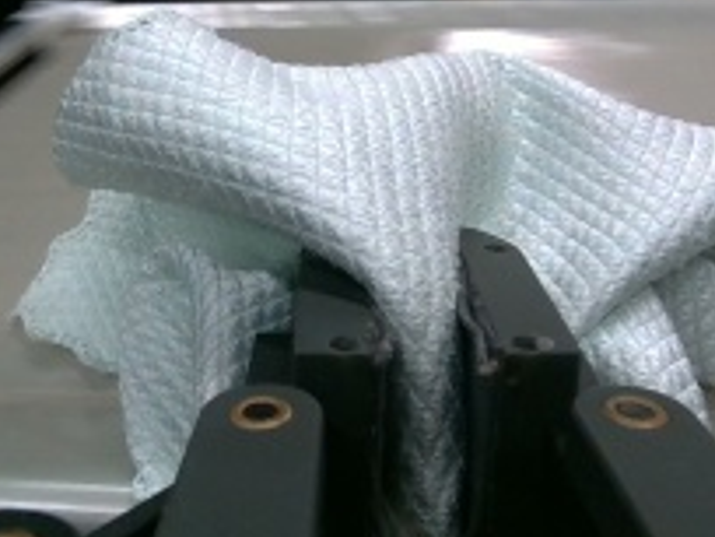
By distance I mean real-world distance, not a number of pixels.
pixel <229, 422> ↔ pixel <618, 272> distance: 6.7 cm.
nearer the camera, pixel <488, 528> or pixel <618, 272>: Pixel <488, 528>.
depth at pixel <516, 479>: 7.8 cm.
depth to pixel <692, 472>: 6.4 cm.
